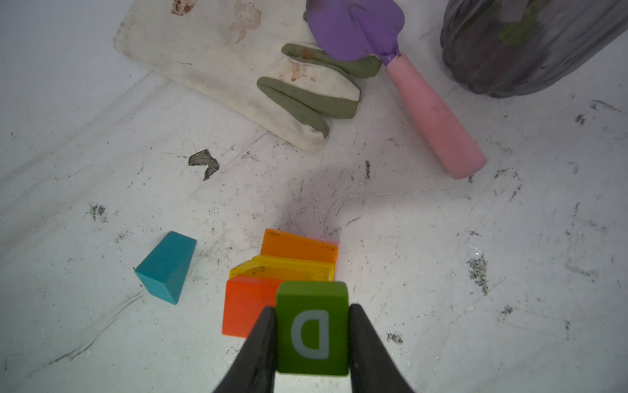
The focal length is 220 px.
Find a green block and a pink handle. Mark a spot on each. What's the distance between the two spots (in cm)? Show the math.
Green block: at (312, 303), depth ≈ 8.4 cm
Pink handle: at (463, 159), depth ≈ 16.4 cm
Difference across the image ≈ 12.9 cm
Depth difference = 16.4 − 8.4 = 8.0 cm
Straight-line distance = √(difference across the image² + depth difference²) = √(12.9² + 8.0²) = 15.2 cm
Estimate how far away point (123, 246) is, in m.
0.216
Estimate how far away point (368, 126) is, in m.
0.197
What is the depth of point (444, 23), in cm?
18.0
